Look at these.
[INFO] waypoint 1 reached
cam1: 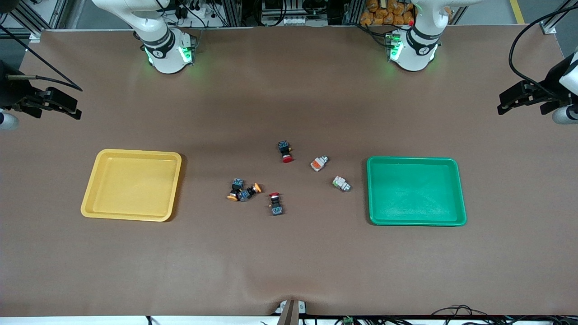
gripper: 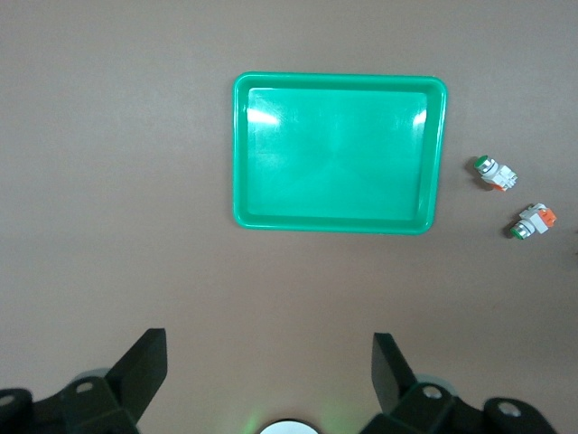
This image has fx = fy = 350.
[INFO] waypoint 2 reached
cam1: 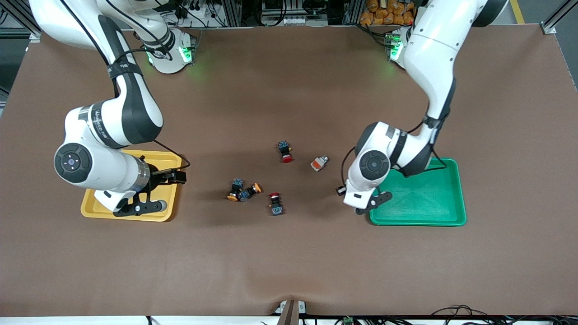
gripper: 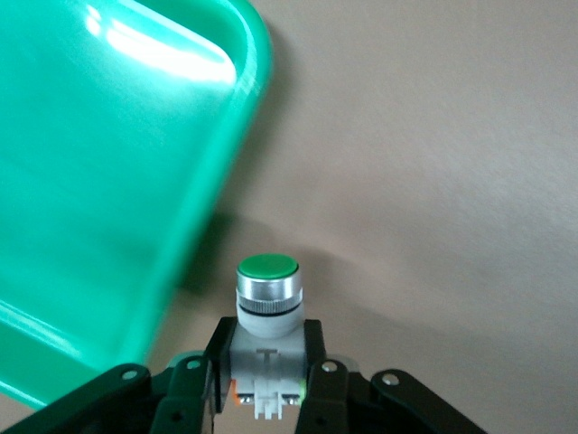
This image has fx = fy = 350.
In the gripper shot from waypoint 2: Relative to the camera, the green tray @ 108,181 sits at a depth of 18.8 centimeters.
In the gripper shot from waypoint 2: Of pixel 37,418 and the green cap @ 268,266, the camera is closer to pixel 37,418.
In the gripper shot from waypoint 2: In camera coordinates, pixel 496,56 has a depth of 15.4 centimeters.
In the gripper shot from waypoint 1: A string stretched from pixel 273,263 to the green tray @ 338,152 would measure 22.7 centimeters.
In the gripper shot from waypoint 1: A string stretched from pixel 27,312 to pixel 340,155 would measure 66.1 centimeters.
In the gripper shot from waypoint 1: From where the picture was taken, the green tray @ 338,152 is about 58.6 centimeters away.
